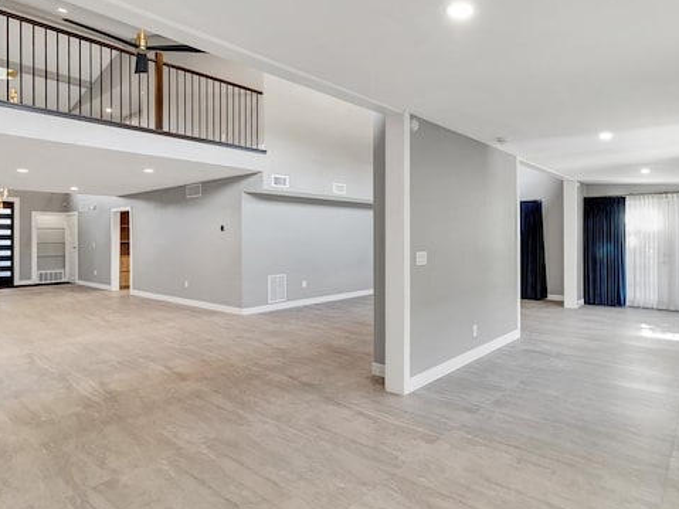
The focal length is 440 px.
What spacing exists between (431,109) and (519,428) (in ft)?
8.47

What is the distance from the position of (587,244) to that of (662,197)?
1.54m

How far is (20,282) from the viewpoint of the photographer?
13048mm

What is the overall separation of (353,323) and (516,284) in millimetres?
2537

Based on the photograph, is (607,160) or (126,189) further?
(126,189)

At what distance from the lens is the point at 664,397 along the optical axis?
3.41m

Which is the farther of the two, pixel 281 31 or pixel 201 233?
pixel 201 233

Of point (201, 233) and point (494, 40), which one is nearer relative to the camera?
point (494, 40)

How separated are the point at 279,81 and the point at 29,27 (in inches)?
190

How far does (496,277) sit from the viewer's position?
16.6 feet

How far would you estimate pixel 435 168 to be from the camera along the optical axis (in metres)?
4.08

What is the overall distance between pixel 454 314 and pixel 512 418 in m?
1.36

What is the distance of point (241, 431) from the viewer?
3.09 metres

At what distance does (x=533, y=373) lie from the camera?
4120 mm

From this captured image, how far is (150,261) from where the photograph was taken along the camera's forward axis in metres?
9.95

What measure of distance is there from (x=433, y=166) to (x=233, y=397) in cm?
270

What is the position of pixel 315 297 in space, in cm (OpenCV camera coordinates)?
(-46, 87, 901)

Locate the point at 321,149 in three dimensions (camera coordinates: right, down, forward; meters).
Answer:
(-0.32, -1.97, 8.22)

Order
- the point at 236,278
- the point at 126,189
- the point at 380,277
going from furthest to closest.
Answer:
the point at 126,189
the point at 236,278
the point at 380,277

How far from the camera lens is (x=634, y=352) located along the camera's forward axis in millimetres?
4759

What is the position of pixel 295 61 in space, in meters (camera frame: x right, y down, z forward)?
(-0.26, -1.18, 2.68)

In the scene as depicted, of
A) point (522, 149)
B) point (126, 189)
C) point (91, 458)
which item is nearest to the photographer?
point (91, 458)

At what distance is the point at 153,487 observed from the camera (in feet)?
8.04
